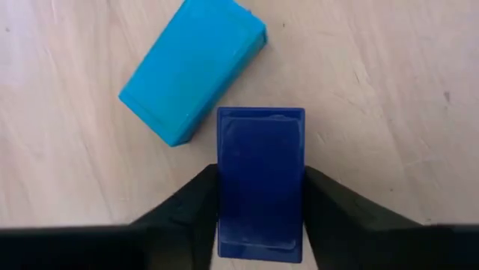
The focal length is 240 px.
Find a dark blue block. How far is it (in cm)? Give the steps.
Position in the image: (260, 131)
Endpoints: (220, 184), (301, 184)
Apparent span = 301 - 220 = 81 px
True span ≈ 3.0 cm
Depth = focal length × true span / apparent span = 240 × 3.0 / 81 = 8.9 cm
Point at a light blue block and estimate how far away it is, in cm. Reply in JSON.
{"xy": [212, 38], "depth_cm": 8.6}
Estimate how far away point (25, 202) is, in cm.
12.1
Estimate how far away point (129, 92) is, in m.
0.09
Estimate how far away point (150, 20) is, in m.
0.11
